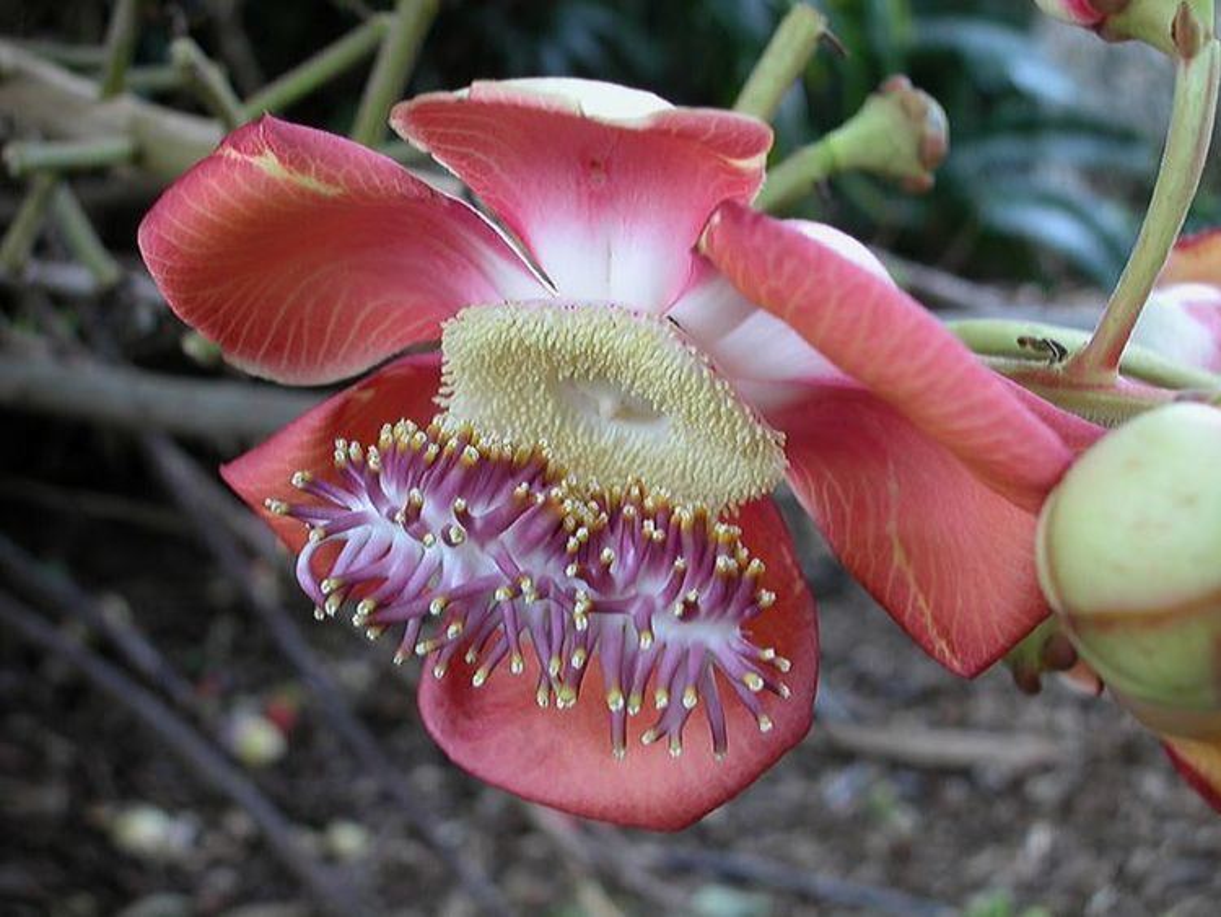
<question>How much distance separates the camera from the brown twig near 943,746, in millimeters?</question>
<answer>~569 mm</answer>
<question>how far the cannonball tree flower near 603,432 from the green stem near 319,67
In millimeters, please.</question>
<answer>~91 mm</answer>
<question>Distance between the brown twig near 943,746 and the ring of stamens near 536,577 please
In millimeters, please.</question>
<answer>~375 mm</answer>
<question>Please report the distance between the lens and the green stem near 319,67. In millimeters, please.</question>
<answer>~288 mm</answer>
<question>How far from the camera would you say the pink petal near 319,254 is, in millimeters?</question>
<answer>~215 mm</answer>
<question>Need the farther of the ring of stamens near 536,577 and the flower stalk near 870,145 from the camera.</question>
<answer>the flower stalk</answer>
<question>What's the range from the camera to the cannonball tree flower near 603,432, in millimeters?</question>
<answer>~219 mm</answer>
